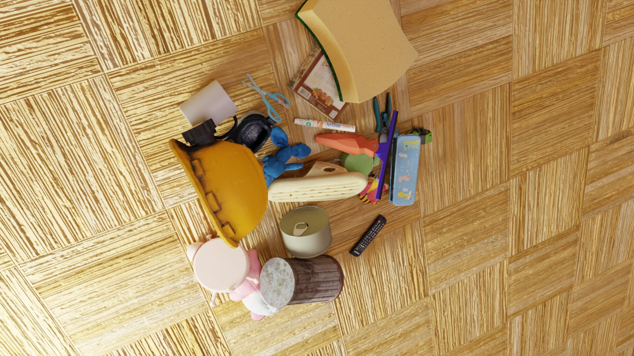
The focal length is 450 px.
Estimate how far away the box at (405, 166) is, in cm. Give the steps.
Edges: (407, 134), (402, 206)
True size across the view: about 19.3 cm
Apparent size = sqrt((407 - 402)^2 + (206 - 134)^2) = 72 px
Distance from the camera = focal length * true size / apparent size = 450 * 19.3 / 72 = 120.6 cm
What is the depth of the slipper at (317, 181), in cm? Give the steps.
Edges: (269, 185), (367, 182)
True size across the view: about 24.4 cm
Apparent size = sqrt((367 - 269)^2 + (185 - 182)^2) = 98 px
Distance from the camera = focal length * true size / apparent size = 450 * 24.4 / 98 = 112.0 cm
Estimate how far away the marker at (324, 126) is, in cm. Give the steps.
Edges: (294, 121), (355, 129)
True size across the view: about 14.8 cm
Apparent size = sqrt((355 - 294)^2 + (129 - 121)^2) = 62 px
Distance from the camera = focal length * true size / apparent size = 450 * 14.8 / 62 = 107.4 cm
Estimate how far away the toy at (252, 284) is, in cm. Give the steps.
Edges: (247, 250), (274, 314)
True size across the view: about 18.4 cm
Apparent size = sqrt((274 - 247)^2 + (314 - 250)^2) = 69 px
Distance from the camera = focal length * true size / apparent size = 450 * 18.4 / 69 = 120.0 cm
